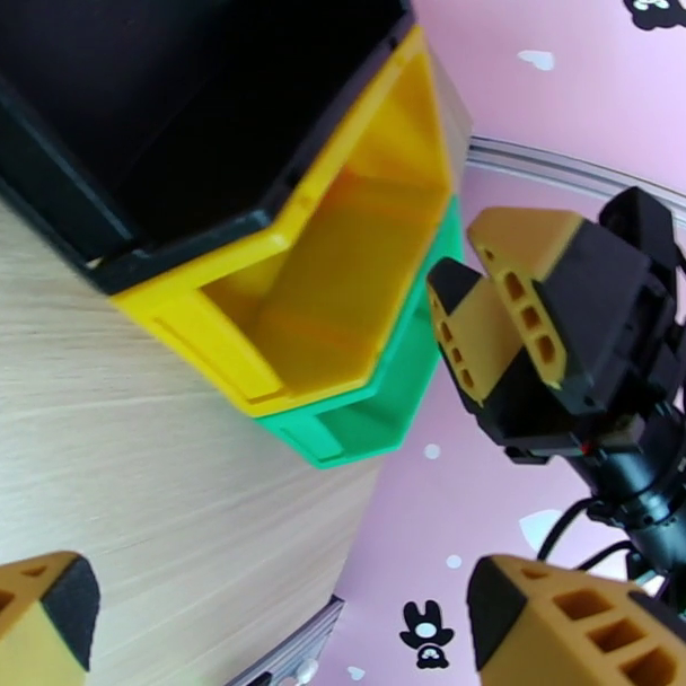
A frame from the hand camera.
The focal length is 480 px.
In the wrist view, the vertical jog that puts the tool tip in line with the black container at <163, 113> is 0.093 m up.
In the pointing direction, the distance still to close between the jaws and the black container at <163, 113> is 0.147 m.
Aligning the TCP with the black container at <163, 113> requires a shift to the left.
